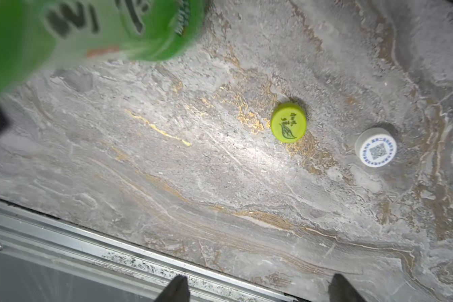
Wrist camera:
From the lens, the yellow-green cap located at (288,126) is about nineteen centimetres away.
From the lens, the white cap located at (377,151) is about nineteen centimetres away.
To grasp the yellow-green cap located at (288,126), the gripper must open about three centimetres.
